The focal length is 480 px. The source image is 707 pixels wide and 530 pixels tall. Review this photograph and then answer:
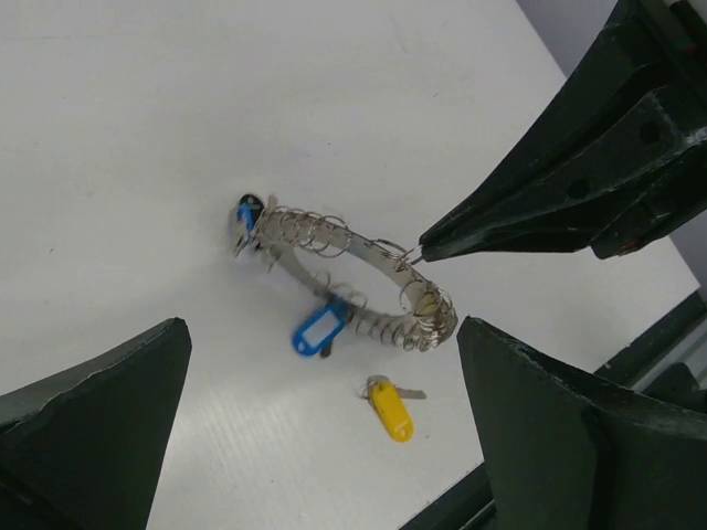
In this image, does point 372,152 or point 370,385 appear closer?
point 370,385

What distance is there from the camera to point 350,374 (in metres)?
0.369

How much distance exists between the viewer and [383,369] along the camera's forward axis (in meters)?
0.385

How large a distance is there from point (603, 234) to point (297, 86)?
330 millimetres

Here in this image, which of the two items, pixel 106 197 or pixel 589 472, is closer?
pixel 589 472

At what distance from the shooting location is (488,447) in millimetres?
125

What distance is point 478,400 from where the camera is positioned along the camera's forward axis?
13.2cm

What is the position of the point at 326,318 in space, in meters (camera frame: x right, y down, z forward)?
(-0.021, 0.042, 0.374)

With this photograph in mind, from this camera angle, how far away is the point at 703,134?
0.156m

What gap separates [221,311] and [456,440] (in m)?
0.214

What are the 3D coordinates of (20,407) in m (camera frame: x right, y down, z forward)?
(-0.055, 0.023, 0.075)

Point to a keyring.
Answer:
(343,248)

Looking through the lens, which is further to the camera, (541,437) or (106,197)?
(106,197)

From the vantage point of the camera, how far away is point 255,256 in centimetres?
37.1

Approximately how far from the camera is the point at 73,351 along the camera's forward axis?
28.8 centimetres

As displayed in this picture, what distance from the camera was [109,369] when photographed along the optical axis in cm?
9.6

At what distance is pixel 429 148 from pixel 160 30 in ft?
0.925

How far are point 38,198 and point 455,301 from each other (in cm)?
34.4
